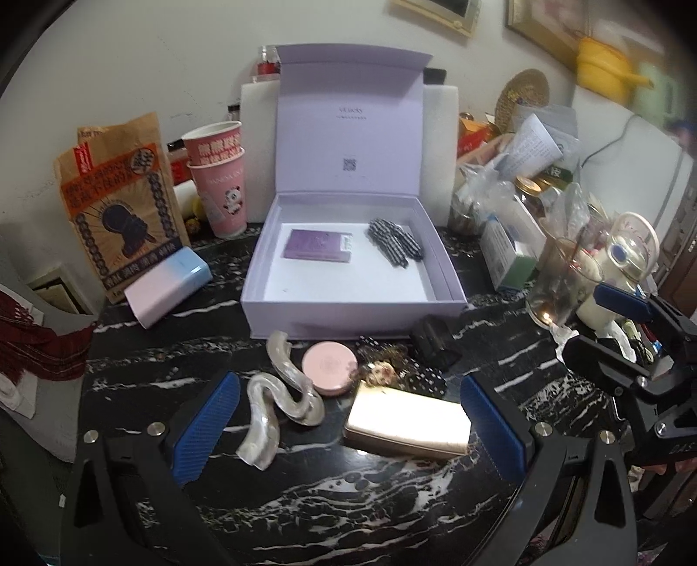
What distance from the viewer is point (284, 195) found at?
1.263ft

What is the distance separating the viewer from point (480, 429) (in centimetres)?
8.4

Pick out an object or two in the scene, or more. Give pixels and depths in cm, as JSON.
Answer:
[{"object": "lavender box", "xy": [355, 314], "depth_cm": 25.5}, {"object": "gold case", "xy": [407, 421], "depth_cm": 18.9}]

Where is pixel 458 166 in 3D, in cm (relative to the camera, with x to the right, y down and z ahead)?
(19.0, -21.7, 39.0)

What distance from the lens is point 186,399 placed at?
0.220 meters

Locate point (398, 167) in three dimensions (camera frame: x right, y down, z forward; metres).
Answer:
(0.079, -0.197, 0.377)

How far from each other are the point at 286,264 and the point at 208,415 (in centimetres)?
29.4

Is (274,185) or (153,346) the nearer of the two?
(153,346)

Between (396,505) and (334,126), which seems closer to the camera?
(396,505)

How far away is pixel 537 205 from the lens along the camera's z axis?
1.340 feet

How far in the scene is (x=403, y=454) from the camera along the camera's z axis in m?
0.203

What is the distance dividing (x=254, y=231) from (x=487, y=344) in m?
0.384

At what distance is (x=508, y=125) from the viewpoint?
479 millimetres

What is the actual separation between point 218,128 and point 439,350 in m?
0.424

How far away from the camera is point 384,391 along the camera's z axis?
206 mm

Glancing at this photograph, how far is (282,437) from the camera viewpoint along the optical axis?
0.685ft

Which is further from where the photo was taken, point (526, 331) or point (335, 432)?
point (526, 331)

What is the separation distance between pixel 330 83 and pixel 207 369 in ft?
1.393
